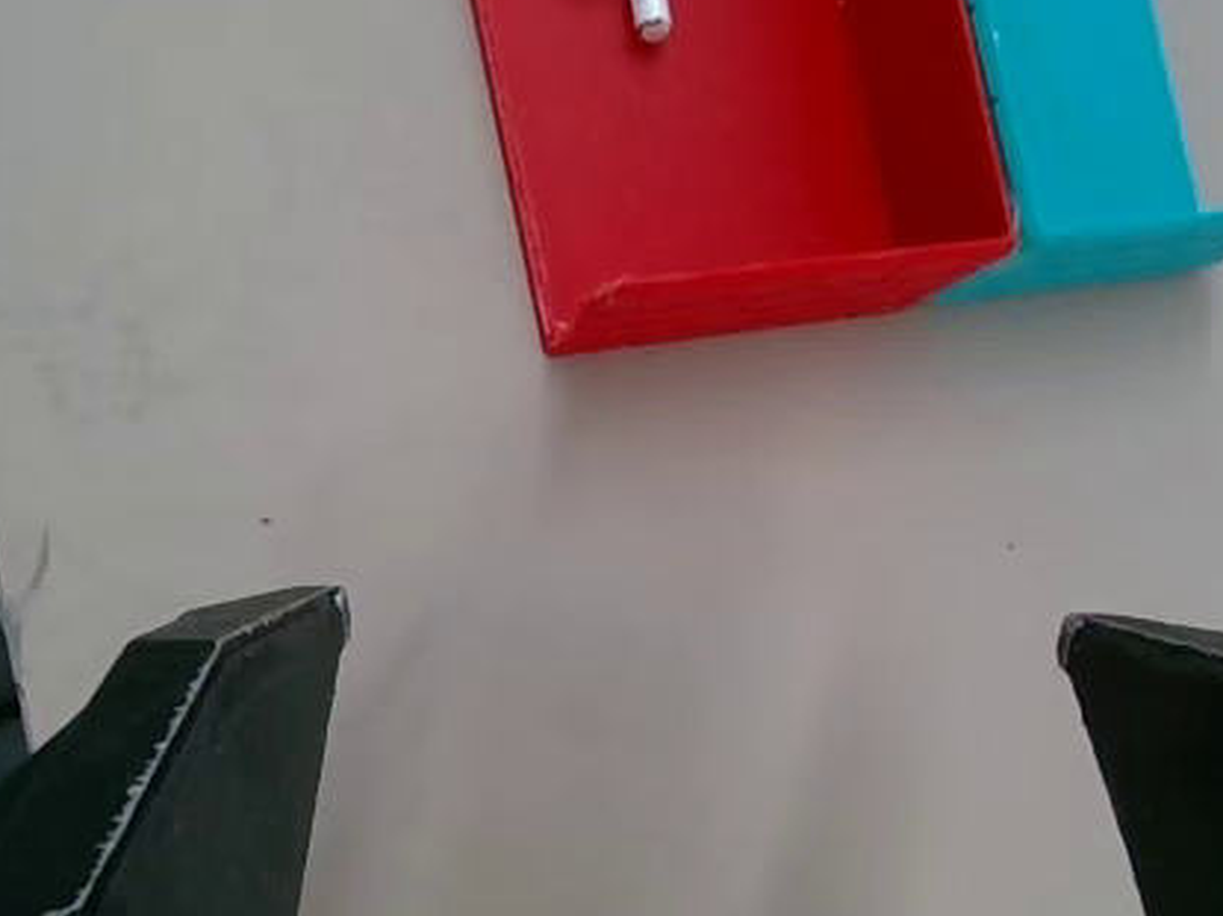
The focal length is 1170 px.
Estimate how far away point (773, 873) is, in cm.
18.7
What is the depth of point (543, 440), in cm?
18.7
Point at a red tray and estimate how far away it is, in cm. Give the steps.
Position in the image: (785, 166)
Endpoints: (500, 119), (968, 24)
Apparent size = √((968 − 500)² + (119 − 24)²) = 478 px
Real size ≈ 7.7 cm
Depth = focal length × real size ÷ apparent size = 1170 × 7.7 ÷ 478 = 18.8 cm
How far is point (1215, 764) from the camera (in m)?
0.080
